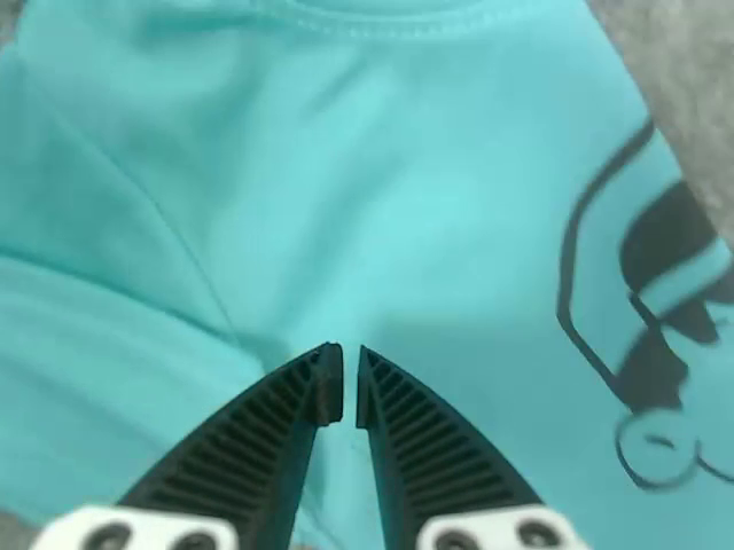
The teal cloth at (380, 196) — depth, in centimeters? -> 14.8
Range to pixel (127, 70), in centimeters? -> 13.2
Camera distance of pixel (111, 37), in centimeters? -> 12.9
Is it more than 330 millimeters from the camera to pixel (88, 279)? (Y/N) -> N
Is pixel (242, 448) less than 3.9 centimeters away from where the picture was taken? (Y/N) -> N
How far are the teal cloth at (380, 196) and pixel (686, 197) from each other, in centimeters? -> 9.1
